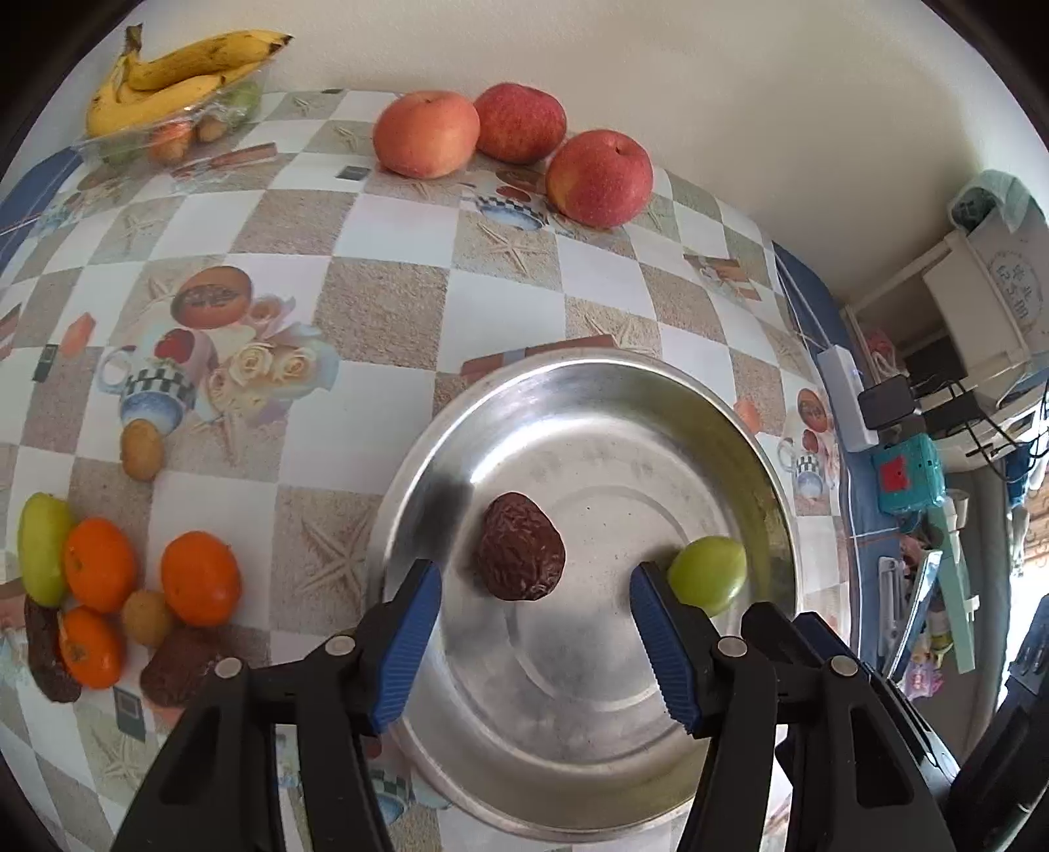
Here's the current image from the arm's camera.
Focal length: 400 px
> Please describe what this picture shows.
A black gripper with blue pads is positioned over a metal basin holding a wrinkled brown item and a green one, on a patterned tablecloth with assorted fruit around it.
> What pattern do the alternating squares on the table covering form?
Checkered
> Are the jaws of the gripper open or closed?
The jaws of the gripper are open.
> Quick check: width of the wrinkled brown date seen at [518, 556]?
0.035 metres.
